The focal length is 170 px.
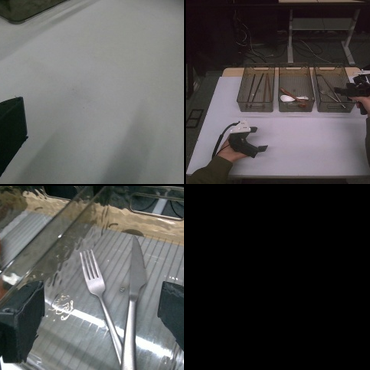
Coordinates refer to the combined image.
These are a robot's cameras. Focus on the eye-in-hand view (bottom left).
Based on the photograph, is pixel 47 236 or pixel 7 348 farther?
pixel 47 236

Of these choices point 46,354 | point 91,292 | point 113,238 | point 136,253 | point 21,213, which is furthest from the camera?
point 21,213

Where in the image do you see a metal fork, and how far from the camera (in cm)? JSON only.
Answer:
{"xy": [94, 278], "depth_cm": 23.6}

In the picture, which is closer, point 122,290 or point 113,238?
point 122,290

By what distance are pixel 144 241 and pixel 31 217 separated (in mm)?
236

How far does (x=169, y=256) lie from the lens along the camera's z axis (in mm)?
249

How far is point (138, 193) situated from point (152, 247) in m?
0.08

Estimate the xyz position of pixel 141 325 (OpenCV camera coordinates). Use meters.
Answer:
(0.057, 0.055, 0.194)

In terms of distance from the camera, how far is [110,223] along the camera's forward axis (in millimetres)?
296

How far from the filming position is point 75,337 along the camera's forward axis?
193mm

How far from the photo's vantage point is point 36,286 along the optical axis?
87 mm

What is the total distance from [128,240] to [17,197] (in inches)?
9.15

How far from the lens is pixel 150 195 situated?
23.2 cm

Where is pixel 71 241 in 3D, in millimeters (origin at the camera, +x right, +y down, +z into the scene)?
(-26, -46, 210)

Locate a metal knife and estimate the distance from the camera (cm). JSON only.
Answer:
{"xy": [135, 274], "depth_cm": 23.6}

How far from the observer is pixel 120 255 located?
10.19 inches

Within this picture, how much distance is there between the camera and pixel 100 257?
0.853 ft

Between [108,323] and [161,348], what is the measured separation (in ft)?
0.20

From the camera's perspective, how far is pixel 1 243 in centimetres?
30.7
